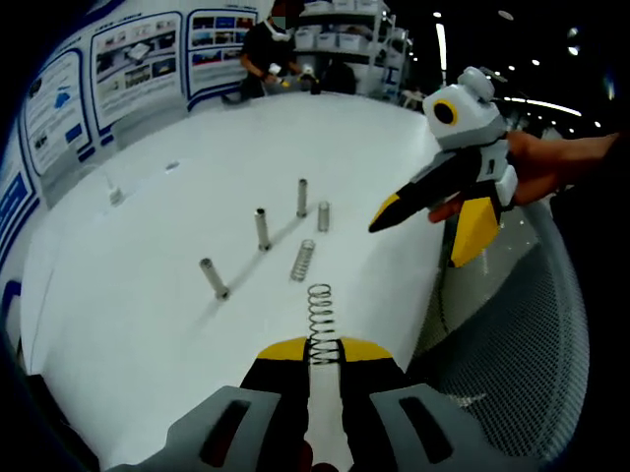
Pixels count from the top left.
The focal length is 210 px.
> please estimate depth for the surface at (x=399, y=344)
18.5 centimetres.
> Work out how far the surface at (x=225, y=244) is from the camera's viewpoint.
25.8 centimetres.
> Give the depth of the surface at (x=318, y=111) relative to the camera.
81.3 centimetres.
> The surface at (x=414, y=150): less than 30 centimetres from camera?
No.
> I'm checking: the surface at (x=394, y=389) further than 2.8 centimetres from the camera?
Yes.
